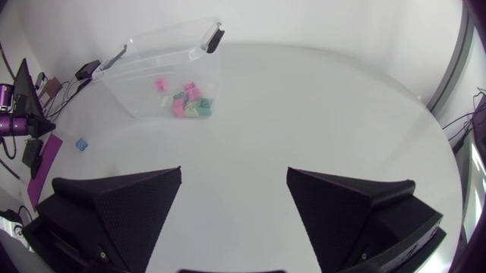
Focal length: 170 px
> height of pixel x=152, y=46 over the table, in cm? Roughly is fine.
14
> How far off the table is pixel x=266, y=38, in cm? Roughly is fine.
2
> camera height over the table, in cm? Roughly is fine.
28
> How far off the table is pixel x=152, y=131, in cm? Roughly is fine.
0
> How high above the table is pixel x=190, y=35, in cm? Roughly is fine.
14
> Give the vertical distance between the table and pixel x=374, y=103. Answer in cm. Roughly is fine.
0
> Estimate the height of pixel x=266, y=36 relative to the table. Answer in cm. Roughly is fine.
3
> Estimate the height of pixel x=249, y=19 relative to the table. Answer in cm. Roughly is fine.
10
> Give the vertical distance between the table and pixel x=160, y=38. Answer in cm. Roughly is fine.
15
